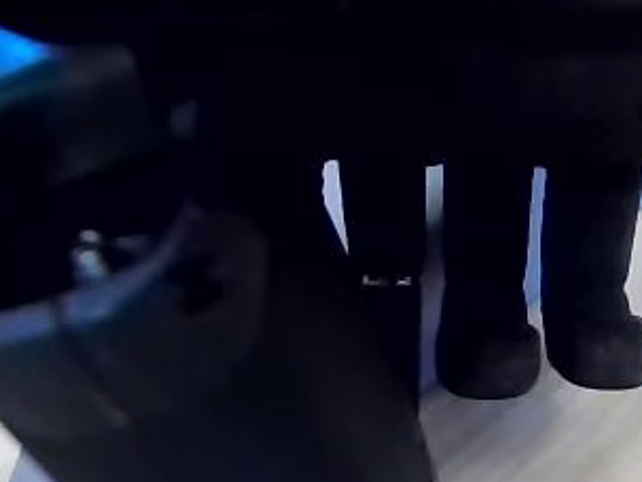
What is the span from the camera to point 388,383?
2.65 inches

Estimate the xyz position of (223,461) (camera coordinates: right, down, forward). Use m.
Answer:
(-0.008, 0.019, 0.057)

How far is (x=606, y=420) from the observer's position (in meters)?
0.126

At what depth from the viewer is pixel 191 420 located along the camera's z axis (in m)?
0.055

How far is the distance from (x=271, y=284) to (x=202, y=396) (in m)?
0.011

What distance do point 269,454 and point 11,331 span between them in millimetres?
22

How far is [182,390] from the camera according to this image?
0.053 meters

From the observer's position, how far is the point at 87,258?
5.3 centimetres

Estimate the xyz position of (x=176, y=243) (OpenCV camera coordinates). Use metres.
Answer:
(-0.011, 0.000, 0.053)

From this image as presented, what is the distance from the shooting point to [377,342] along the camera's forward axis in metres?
0.066

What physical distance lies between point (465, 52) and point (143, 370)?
35 millimetres

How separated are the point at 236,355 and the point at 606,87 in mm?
39

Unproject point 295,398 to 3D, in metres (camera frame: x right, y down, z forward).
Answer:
(-0.002, 0.014, 0.058)

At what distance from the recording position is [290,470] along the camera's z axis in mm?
59

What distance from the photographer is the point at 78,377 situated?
0.052 meters

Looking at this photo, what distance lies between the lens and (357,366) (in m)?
0.063

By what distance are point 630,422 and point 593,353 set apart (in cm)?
3.4
